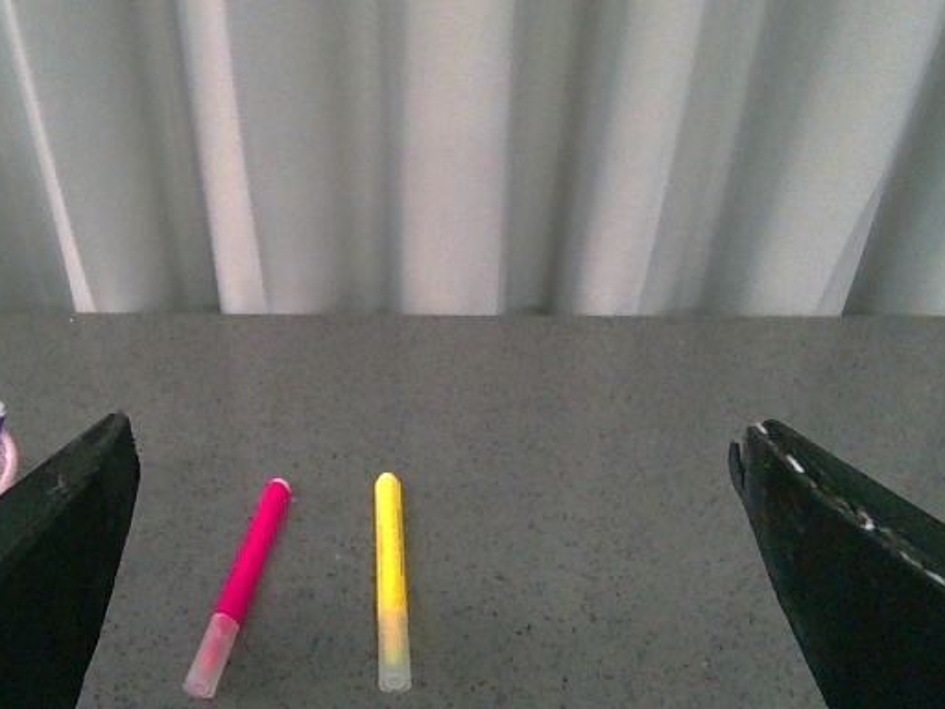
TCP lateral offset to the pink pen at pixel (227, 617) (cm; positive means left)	8
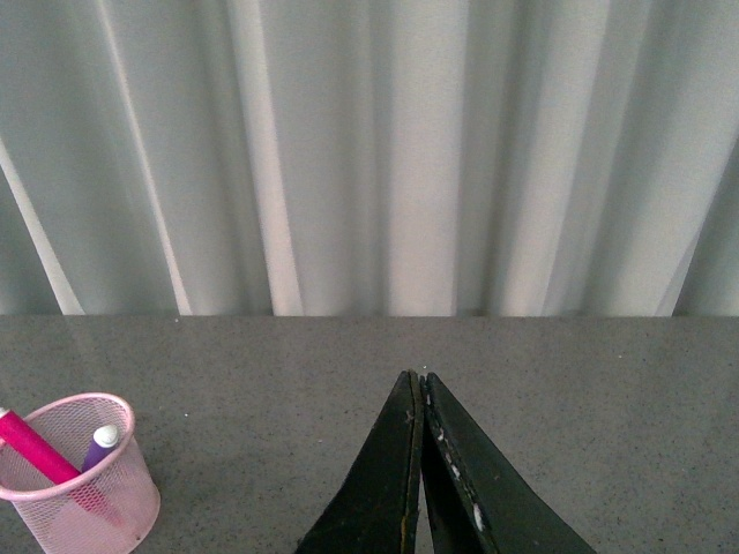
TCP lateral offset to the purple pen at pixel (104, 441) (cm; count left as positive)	18
